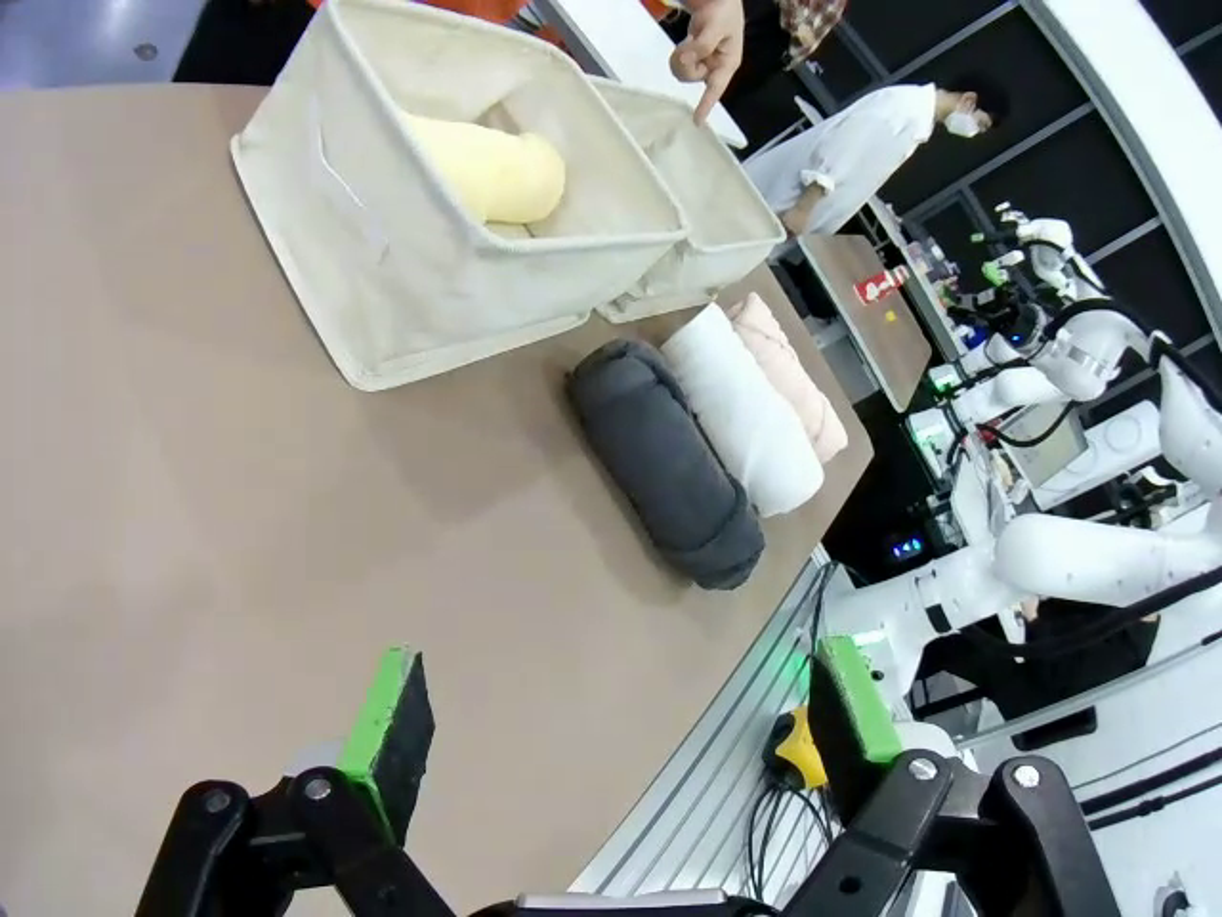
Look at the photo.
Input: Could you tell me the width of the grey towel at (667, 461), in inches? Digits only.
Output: 3.2
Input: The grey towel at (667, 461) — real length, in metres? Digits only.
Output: 0.207
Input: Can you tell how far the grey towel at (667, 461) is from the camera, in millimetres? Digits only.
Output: 510
